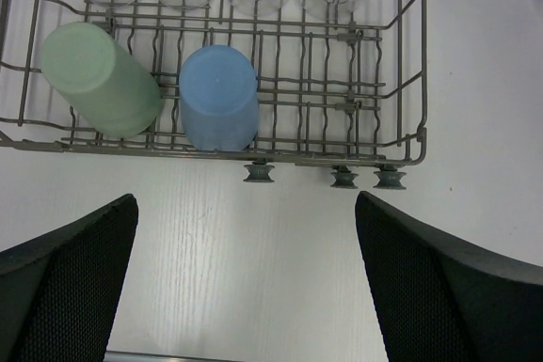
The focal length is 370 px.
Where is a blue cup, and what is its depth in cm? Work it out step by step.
Location: (218, 97)
Edge pixels: (180, 98), (257, 98)
Span in the image = 257 - 180 = 77 px
Actual span ≈ 6.1 cm
Depth = focal length * actual span / span in the image = 370 * 6.1 / 77 = 29.3 cm
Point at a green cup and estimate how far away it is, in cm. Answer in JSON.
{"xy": [101, 78], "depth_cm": 28.8}
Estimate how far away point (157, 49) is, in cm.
43.4
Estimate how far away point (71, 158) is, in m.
0.423
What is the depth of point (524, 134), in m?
0.425
